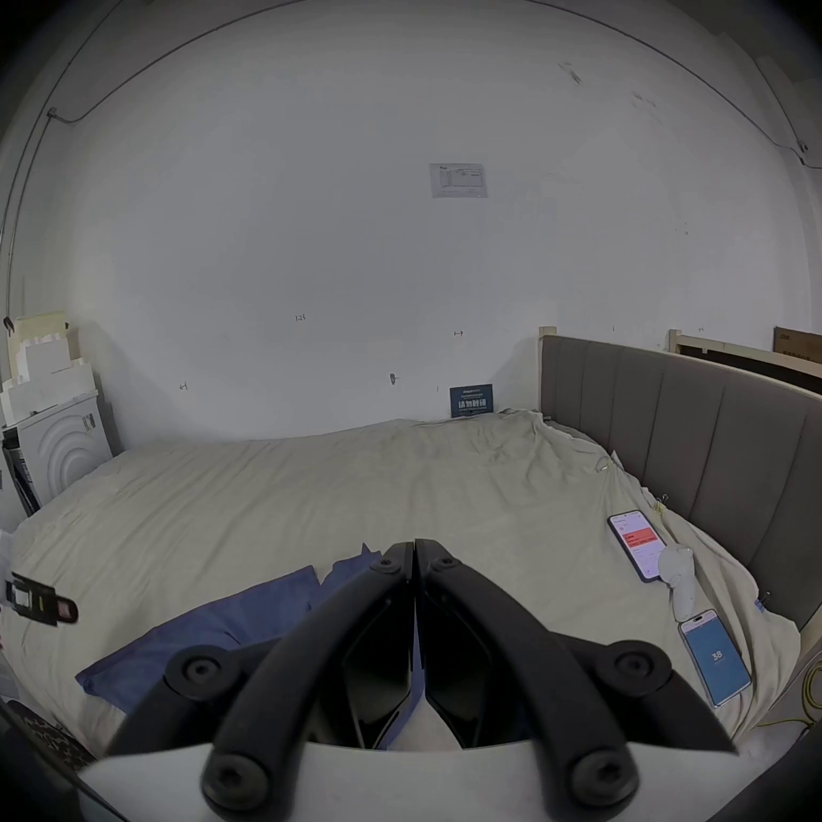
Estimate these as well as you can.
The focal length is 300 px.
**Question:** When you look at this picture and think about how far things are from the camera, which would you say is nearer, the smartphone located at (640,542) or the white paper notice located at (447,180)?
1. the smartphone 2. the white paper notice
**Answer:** 1.

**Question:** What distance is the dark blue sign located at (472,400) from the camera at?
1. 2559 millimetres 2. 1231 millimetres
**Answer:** 2.

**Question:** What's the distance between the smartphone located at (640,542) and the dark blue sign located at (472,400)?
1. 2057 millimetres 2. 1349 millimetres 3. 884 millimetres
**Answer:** 3.

